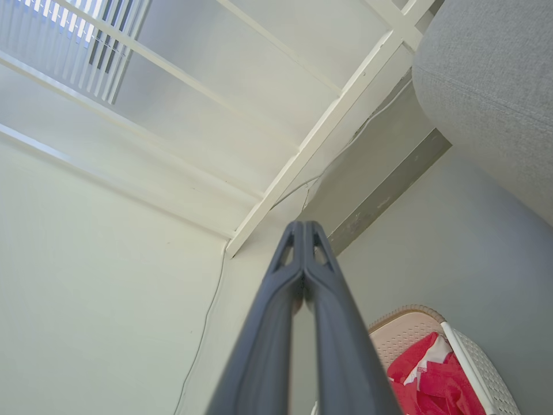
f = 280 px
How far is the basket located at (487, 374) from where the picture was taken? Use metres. 0.307 meters
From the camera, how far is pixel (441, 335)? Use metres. 0.412 meters
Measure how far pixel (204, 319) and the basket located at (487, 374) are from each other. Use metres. 0.820 meters
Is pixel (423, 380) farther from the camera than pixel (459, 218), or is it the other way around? Pixel (459, 218)
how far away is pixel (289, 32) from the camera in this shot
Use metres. 0.824 meters
